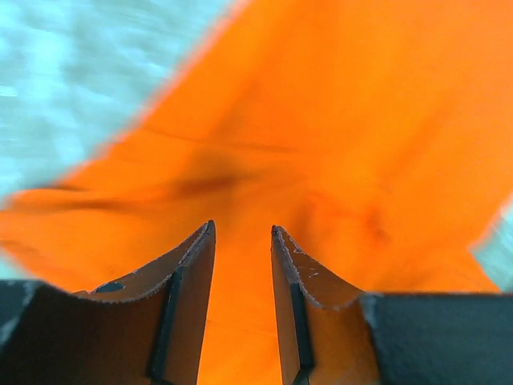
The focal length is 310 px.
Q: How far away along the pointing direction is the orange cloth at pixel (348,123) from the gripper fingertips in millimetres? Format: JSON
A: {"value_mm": 111}
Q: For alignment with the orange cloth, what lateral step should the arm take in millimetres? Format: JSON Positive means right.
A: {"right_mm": 74}
